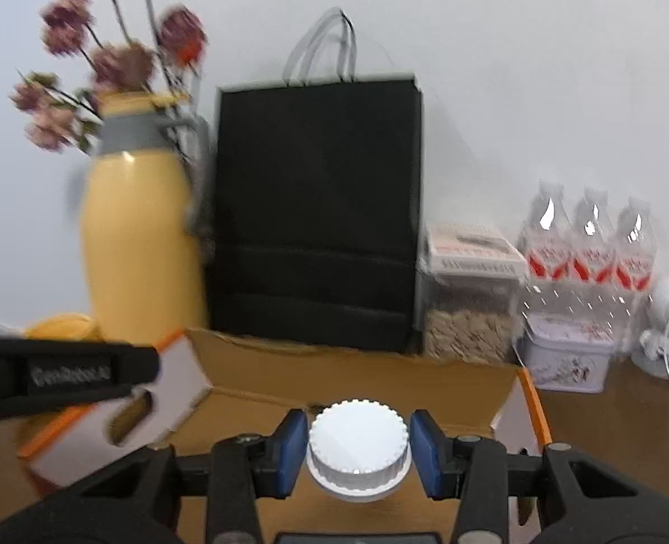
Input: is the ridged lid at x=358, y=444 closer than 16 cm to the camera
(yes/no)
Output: yes
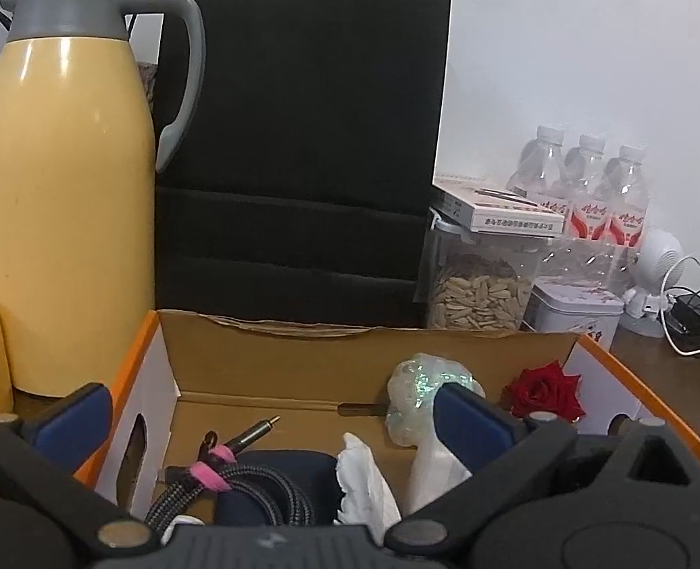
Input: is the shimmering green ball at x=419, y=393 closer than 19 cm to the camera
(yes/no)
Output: no
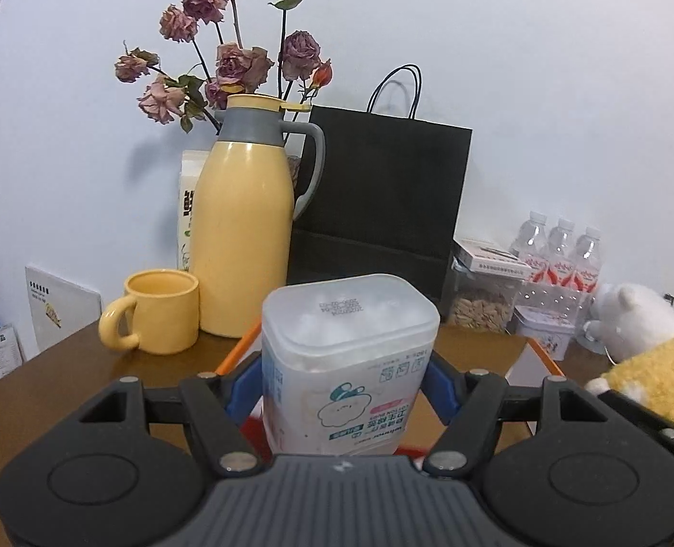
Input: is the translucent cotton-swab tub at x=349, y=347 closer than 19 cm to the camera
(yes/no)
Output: yes
